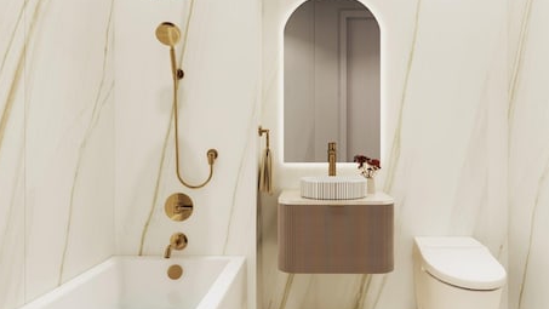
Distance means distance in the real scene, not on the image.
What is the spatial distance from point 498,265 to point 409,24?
1.27 meters

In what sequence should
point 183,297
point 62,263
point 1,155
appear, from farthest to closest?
point 183,297
point 62,263
point 1,155

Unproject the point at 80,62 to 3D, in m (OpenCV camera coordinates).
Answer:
(-0.79, -0.38, 1.89)

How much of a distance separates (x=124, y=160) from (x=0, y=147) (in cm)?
77

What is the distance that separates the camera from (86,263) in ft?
6.29

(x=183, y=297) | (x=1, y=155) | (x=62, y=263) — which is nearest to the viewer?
(x=1, y=155)

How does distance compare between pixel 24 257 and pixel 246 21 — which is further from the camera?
pixel 246 21

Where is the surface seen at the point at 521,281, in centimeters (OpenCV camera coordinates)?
(123, 63, 213)

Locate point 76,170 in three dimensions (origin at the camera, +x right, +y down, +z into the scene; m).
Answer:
(-0.79, 0.06, 1.85)

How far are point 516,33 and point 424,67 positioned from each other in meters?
0.47

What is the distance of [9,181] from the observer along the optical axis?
1465mm

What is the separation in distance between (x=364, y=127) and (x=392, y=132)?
0.49 feet

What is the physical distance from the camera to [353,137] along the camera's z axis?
235cm

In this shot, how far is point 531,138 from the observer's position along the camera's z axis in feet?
6.62

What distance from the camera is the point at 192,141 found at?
2.15m

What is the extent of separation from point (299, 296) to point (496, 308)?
985 mm

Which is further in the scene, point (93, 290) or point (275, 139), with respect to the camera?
point (275, 139)

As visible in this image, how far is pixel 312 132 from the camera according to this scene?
2.38 m

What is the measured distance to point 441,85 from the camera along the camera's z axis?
7.51 feet

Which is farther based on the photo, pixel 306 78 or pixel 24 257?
pixel 306 78

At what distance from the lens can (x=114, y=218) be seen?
2185mm

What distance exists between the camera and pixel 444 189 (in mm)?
2289

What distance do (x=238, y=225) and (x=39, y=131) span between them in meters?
0.92
